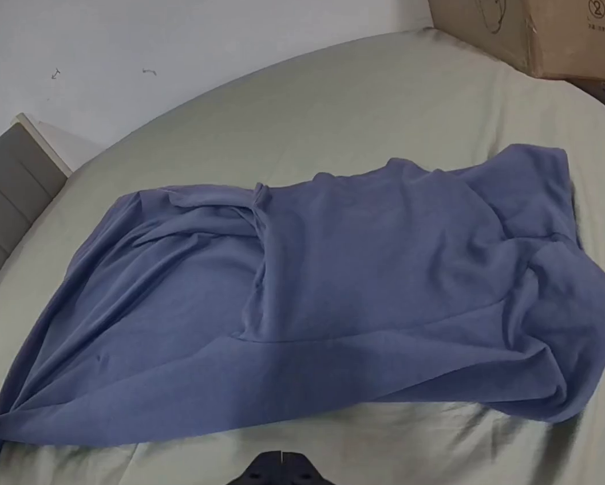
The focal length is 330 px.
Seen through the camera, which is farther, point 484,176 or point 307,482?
point 484,176

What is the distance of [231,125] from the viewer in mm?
596

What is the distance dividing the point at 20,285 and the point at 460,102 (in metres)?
0.863

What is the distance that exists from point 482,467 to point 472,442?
1.4 centimetres

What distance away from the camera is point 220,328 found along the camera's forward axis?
232 millimetres

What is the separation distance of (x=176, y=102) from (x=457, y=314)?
3.928 feet

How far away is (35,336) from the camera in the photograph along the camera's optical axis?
0.993 feet

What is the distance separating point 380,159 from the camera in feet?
1.091

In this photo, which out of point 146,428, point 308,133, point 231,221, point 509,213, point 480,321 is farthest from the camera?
point 308,133

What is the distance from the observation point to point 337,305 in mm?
187

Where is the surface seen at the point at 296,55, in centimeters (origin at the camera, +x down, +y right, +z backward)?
(-61.6, -1.0, -98.0)

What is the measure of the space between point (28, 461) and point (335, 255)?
35.0 centimetres

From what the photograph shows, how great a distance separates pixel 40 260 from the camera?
22.05 inches

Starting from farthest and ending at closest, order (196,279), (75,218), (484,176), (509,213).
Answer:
(75,218)
(196,279)
(484,176)
(509,213)

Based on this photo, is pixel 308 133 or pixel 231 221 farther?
pixel 308 133

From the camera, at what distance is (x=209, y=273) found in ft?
0.923

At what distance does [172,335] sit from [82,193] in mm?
759

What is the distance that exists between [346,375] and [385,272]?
67 millimetres

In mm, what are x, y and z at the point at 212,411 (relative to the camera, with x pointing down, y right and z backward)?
(100, -54, -172)

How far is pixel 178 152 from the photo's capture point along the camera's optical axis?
60.9 centimetres

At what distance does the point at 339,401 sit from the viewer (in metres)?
0.153

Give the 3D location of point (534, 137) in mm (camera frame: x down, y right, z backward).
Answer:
(-127, 247, -291)
